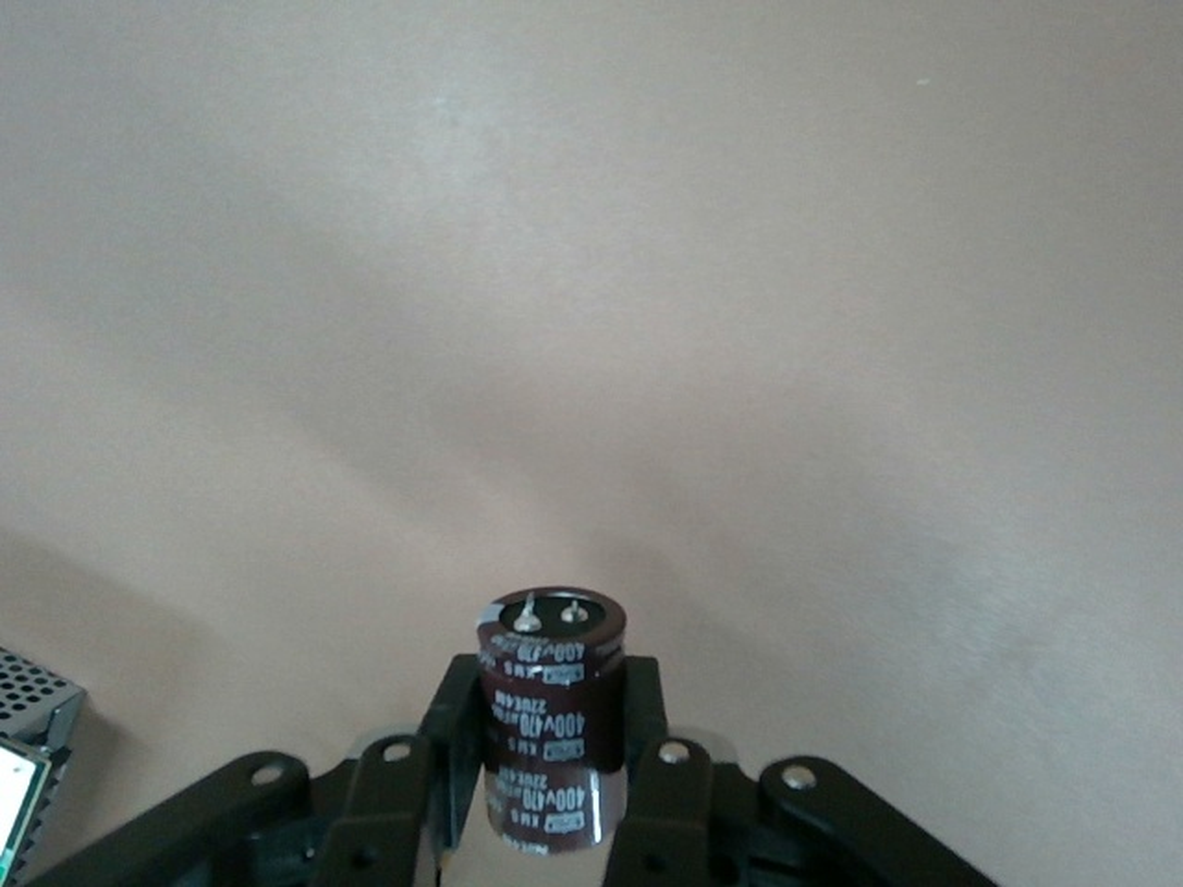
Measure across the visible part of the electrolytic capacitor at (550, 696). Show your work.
Real size ≈ 5.2 cm
Edges: (550, 588), (550, 852)
Apparent size = 852 − 588 = 264 px
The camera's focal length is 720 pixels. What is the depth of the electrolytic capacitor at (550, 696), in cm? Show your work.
Distance from the camera = focal length × real size ÷ apparent size = 720 × 5.2 ÷ 264 = 14.2 cm
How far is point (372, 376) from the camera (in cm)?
24.9
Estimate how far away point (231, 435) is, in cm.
25.6
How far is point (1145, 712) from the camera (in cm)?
25.1
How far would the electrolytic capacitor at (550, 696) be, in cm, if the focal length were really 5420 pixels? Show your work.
Distance from the camera = focal length × real size ÷ apparent size = 5420 × 5.2 ÷ 264 = 106.8 cm
